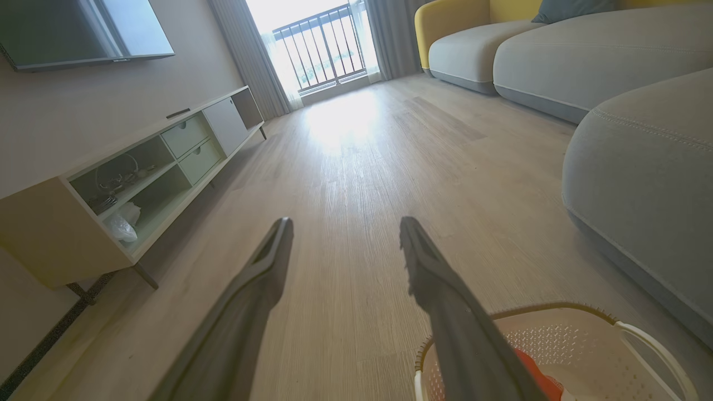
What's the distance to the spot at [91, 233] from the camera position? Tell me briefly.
The depth of the spot at [91, 233] is 84.1 cm.

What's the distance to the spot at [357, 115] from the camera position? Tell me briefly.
The depth of the spot at [357, 115] is 236.0 cm.

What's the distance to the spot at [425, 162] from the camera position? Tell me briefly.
The depth of the spot at [425, 162] is 124.5 cm.

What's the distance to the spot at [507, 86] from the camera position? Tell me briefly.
The depth of the spot at [507, 86] is 144.8 cm.

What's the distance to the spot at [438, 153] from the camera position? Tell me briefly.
The depth of the spot at [438, 153] is 127.6 cm.

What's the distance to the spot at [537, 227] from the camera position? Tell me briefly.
The depth of the spot at [537, 227] is 73.9 cm.

